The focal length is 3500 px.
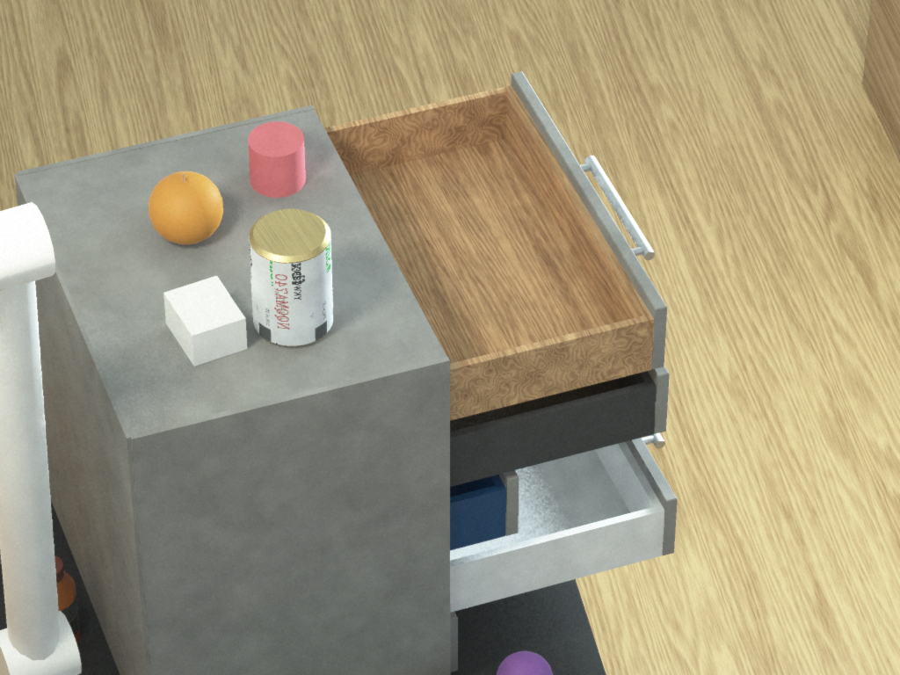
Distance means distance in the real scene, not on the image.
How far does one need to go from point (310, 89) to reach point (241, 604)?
206.4 cm

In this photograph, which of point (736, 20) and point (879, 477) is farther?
point (736, 20)

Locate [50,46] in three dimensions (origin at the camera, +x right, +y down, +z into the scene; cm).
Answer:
(-61.1, -44.6, 535.4)

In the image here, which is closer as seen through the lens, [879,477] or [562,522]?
[562,522]

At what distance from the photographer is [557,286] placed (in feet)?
11.149

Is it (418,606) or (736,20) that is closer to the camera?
(418,606)

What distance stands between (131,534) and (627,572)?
1412mm

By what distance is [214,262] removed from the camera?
129.81 inches

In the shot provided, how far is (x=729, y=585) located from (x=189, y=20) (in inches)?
56.04

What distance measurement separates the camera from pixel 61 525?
3.657 m

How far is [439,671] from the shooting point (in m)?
3.473

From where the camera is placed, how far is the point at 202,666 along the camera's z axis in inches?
131.73

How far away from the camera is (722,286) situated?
4942mm

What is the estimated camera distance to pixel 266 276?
3155 millimetres

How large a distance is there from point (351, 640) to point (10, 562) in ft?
1.247

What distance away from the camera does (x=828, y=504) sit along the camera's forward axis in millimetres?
4622

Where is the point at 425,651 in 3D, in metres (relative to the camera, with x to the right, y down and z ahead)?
(-0.024, 0.309, 3.446)
